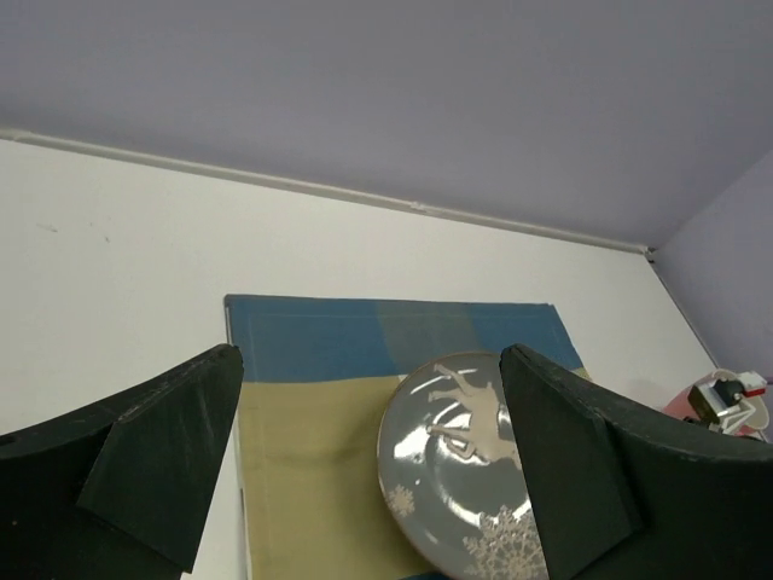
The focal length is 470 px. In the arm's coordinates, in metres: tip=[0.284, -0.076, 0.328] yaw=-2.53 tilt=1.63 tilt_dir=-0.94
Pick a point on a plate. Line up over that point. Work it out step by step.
Plate: at (452, 482)
Going straight down, the gripper lands at: (244, 572)
Offset right in the picture ≈ 0.160 m
Offset up in the picture ≈ 0.072 m
Picture right, in the arm's axes = (cos(yaw), sin(yaw)) = (cos(-2.53), sin(-2.53)) = (-0.819, -0.574)
Picture up, in the arm's axes = (-sin(yaw), cos(yaw)) = (0.574, -0.819)
Move = offset right × picture right + offset up × picture up = 0.160 × (-0.819, -0.574) + 0.072 × (0.574, -0.819) = (-0.090, -0.151) m
Goal = tip + move = (0.284, -0.076) + (-0.090, -0.151) = (0.194, -0.227) m
Length of the move = √((-0.090)² + (-0.151)²) = 0.176 m
Lined up already (within 0.02 m)? 0.176 ≥ 0.02, so no
